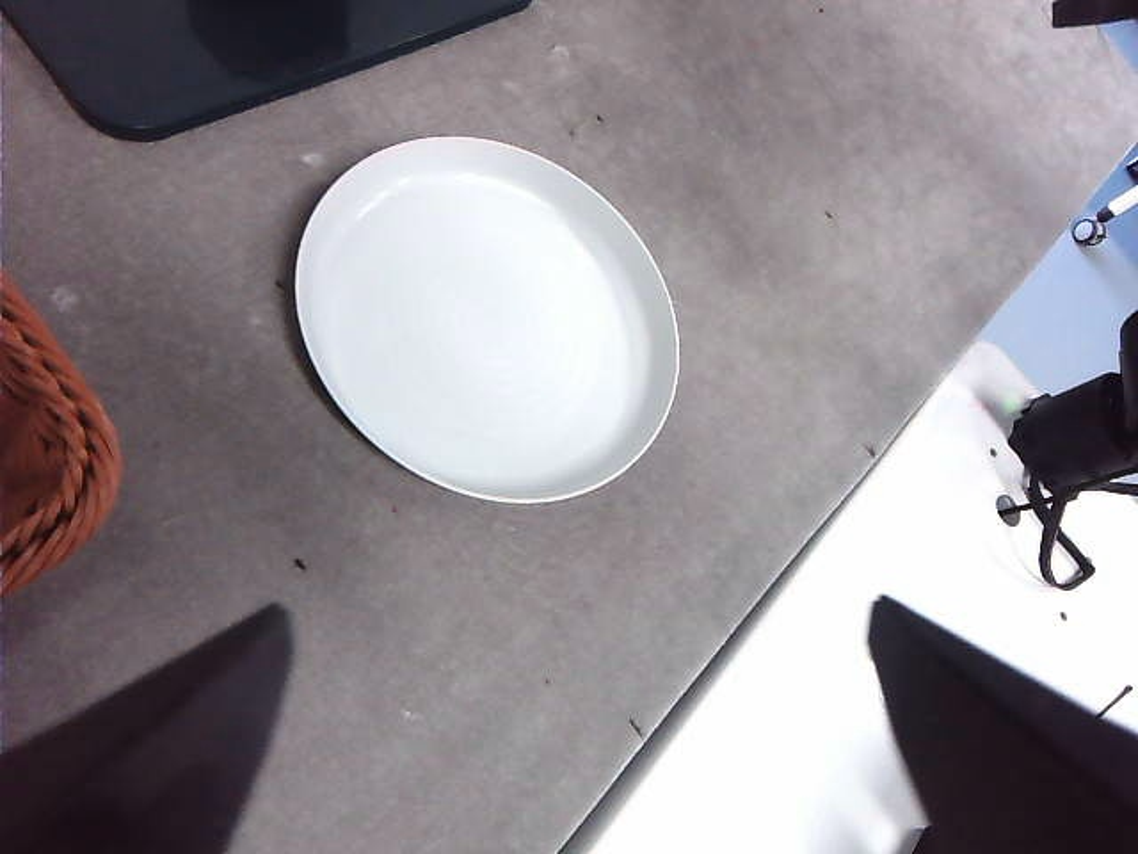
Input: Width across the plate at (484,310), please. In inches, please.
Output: 7.4 inches
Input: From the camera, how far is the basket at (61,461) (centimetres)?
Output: 24.2 centimetres
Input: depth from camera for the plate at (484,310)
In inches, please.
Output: 15.3 inches
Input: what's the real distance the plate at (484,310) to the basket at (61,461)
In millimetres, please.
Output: 195 millimetres
